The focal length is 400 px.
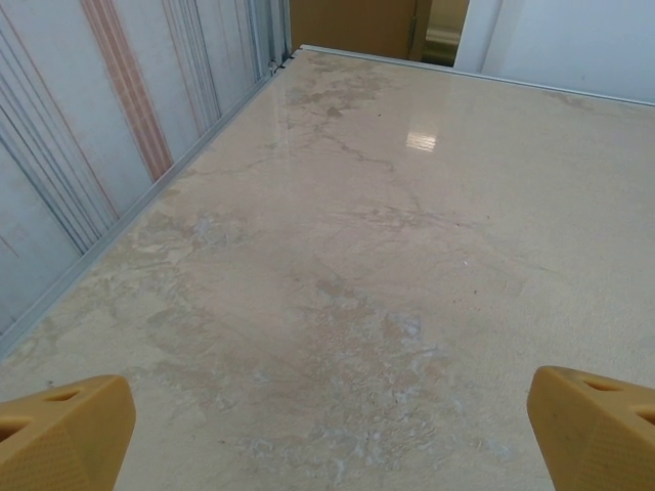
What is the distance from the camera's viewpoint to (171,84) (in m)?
0.399

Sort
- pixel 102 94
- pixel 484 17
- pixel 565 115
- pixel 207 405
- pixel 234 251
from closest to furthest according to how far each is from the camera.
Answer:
pixel 207 405, pixel 234 251, pixel 102 94, pixel 565 115, pixel 484 17

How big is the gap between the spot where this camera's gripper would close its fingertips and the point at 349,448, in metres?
0.128

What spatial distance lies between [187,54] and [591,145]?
0.407m

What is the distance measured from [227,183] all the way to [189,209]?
1.57 inches

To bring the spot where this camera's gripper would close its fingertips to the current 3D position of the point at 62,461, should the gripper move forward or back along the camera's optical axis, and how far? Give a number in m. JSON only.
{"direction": "back", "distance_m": 0.022}

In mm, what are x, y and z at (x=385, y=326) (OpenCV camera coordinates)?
(38, 52, 246)

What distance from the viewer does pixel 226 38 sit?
45.7 cm

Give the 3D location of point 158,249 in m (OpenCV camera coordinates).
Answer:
(-0.120, 0.004, 0.289)

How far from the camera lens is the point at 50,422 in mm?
69

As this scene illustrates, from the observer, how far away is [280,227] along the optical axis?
0.993ft

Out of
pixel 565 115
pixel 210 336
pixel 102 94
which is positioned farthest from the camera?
pixel 565 115

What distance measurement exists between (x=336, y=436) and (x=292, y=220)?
6.26 inches

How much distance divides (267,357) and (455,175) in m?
0.222

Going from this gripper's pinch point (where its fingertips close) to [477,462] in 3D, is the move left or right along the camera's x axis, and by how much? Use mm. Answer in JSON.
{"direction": "right", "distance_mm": 76}

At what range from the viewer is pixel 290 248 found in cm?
28.9

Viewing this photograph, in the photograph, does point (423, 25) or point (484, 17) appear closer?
point (484, 17)

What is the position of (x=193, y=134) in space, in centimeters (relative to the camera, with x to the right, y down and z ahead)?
(-14.8, -12.4, 45.4)

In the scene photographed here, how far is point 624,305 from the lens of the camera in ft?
0.840

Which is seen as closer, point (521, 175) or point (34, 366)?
point (34, 366)

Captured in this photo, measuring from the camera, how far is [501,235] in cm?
29.7

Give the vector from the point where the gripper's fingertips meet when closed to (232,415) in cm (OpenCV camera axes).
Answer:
(-4.9, 5.8, 11.7)

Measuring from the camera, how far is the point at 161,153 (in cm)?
40.9

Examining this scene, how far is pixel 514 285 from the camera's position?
0.873ft

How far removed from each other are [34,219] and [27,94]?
8.9 centimetres

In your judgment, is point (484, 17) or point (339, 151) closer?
point (339, 151)

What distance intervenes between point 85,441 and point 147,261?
8.63 inches
